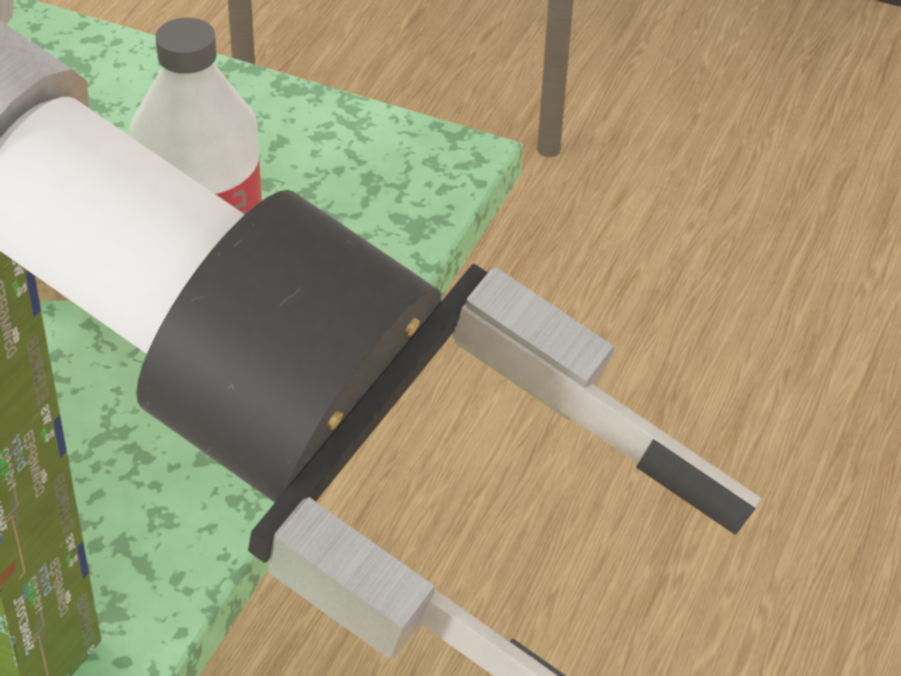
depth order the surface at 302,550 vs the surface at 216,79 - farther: The surface at 216,79.
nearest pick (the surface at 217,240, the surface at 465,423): The surface at 217,240.
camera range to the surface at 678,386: 1.9 meters.
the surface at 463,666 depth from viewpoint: 1.7 meters.
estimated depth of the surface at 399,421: 1.9 meters.
